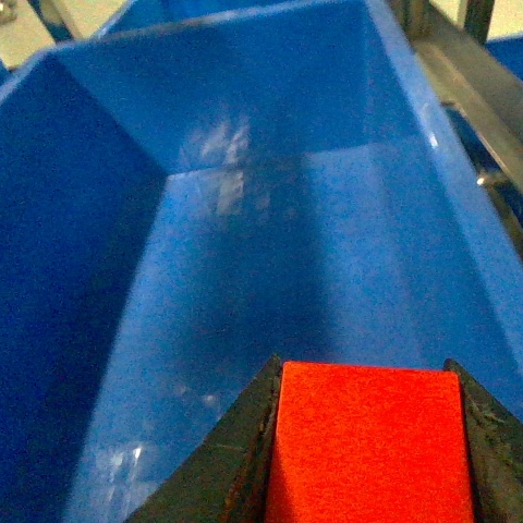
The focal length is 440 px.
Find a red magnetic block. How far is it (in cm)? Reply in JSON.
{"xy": [369, 440], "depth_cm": 7.6}
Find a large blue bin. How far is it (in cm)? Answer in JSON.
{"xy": [223, 191], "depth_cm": 52.9}
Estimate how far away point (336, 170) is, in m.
0.52
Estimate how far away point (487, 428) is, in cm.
7.3
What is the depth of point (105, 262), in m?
0.47
